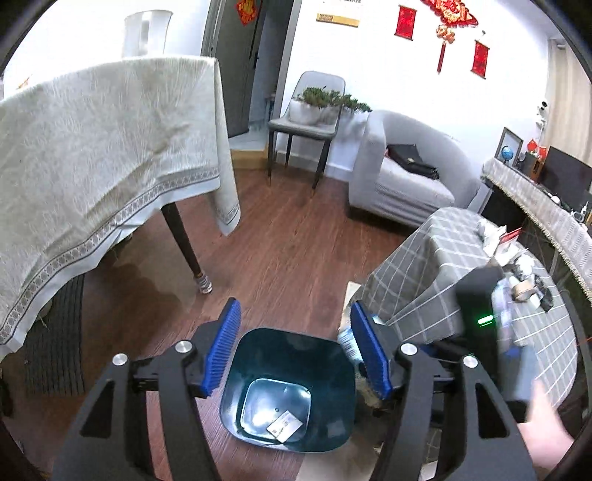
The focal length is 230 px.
> Is it point <447, 246> or point <264, 154> that's closer to the camera?
Point <447, 246>.
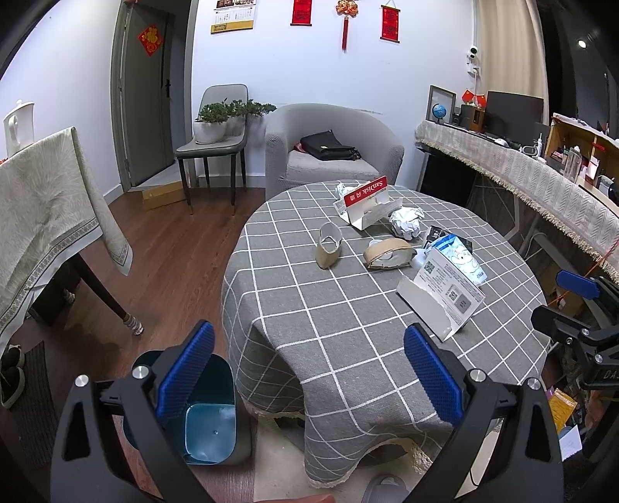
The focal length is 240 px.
> Is it point <296, 74> or point <446, 195> that's closer to the camera?
Point <296, 74>.
